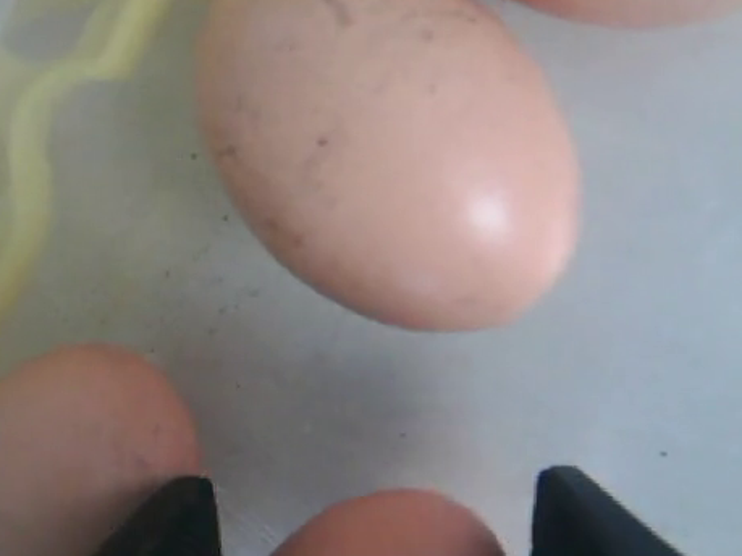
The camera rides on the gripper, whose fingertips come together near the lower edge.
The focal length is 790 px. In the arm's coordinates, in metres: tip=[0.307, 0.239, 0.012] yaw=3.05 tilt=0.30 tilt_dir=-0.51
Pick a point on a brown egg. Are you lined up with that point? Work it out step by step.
Brown egg: pixel (63, 446)
Where the gripper would land: (375, 532)
Error right in the image ≈ -0.044 m
Error up in the image ≈ 0.013 m
Image right, in the arm's axes = (cos(yaw), sin(yaw)) = (cos(3.05), sin(3.05)) = (-0.996, 0.091)
Image up, in the arm's axes = (-sin(yaw), cos(yaw)) = (-0.091, -0.996)
Move = error right × image right + error up × image up = -0.044 × (-0.996, 0.091) + 0.013 × (-0.091, -0.996) = (0.043, -0.017) m
New position = tip + move = (0.307, 0.239) + (0.043, -0.017) = (0.350, 0.222) m
Distance to move = √(0.043² + (-0.017)²) = 0.046 m
Lined up (within 0.02 m)? 0.046 ≥ 0.02, so no
